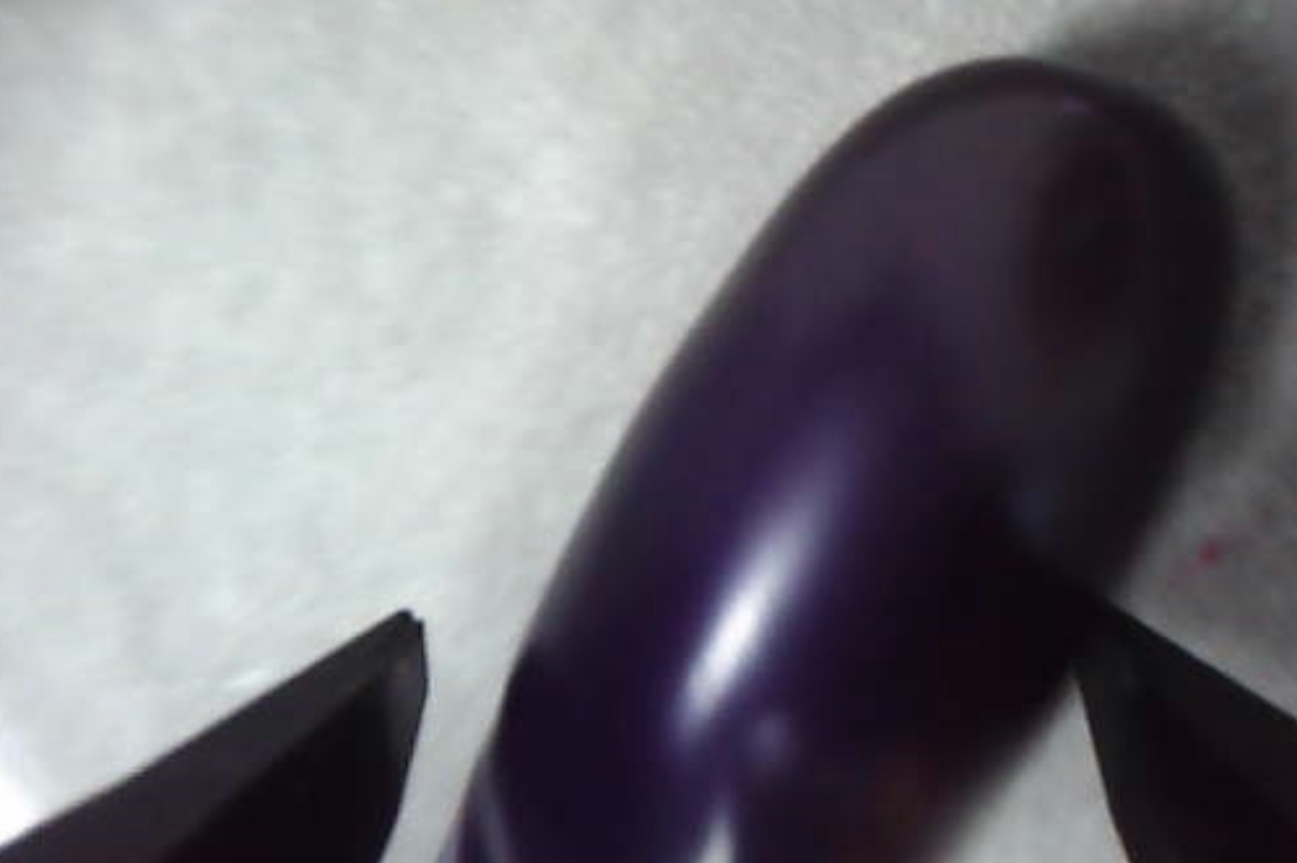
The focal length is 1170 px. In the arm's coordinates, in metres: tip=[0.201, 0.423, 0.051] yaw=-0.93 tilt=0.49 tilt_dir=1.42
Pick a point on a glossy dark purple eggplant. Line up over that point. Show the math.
Glossy dark purple eggplant: pixel (859, 575)
Where the gripper would land: (760, 644)
Error right in the picture ≈ 0.016 m
Error up in the picture ≈ 0.013 m
Picture right, in the arm's axes = (cos(yaw), sin(yaw)) = (cos(-0.93), sin(-0.93)) = (0.598, -0.802)
Picture up, in the arm's axes = (-sin(yaw), cos(yaw)) = (0.802, 0.598)
Move = error right × picture right + error up × picture up = 0.016 × (0.598, -0.802) + 0.013 × (0.802, 0.598) = (0.020, -0.005) m
Goal = tip + move = (0.201, 0.423) + (0.020, -0.005) = (0.221, 0.418) m
Distance to move = √(0.020² + (-0.005)²) = 0.021 m
Lined up before the move (within 0.02 m)? 0.021 ≥ 0.02, so no
